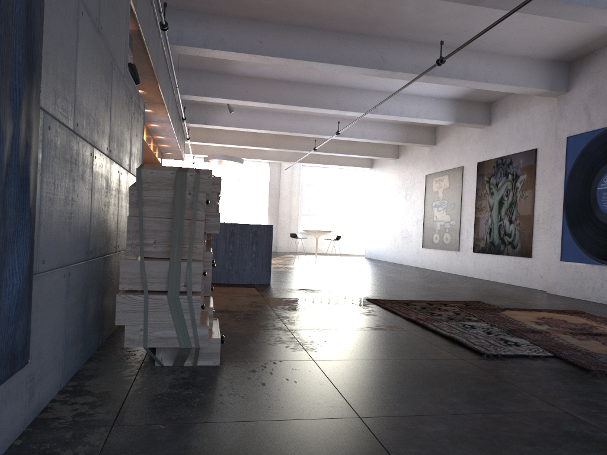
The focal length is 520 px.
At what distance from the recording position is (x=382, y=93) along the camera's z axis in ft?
36.9

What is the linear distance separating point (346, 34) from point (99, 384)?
266 inches

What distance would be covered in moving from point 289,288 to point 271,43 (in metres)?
3.69

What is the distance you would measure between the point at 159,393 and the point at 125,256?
7.47ft

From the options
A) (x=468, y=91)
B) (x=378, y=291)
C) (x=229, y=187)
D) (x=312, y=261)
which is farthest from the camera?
(x=229, y=187)

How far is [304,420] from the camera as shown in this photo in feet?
7.91

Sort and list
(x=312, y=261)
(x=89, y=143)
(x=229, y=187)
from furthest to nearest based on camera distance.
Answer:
(x=229, y=187) → (x=312, y=261) → (x=89, y=143)

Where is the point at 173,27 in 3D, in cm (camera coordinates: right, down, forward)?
(-219, -303, 752)

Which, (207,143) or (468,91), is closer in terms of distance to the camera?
(468,91)

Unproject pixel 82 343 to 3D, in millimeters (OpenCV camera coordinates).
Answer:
(-1452, 626, 3129)

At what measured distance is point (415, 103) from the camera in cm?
1142

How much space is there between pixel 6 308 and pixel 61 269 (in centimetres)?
85

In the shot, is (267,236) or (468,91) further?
(468,91)

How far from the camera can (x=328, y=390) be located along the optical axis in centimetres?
290

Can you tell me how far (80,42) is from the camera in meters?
2.78

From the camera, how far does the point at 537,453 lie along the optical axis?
85.1 inches

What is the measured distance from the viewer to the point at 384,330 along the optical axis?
4839 millimetres

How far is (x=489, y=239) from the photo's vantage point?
11.6 metres

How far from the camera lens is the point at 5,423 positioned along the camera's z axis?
1.94 meters

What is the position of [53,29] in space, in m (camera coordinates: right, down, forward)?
(-1.19, -0.92, 2.30)

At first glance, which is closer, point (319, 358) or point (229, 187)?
point (319, 358)

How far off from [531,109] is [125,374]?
957 centimetres

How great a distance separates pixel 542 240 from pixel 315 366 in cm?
767
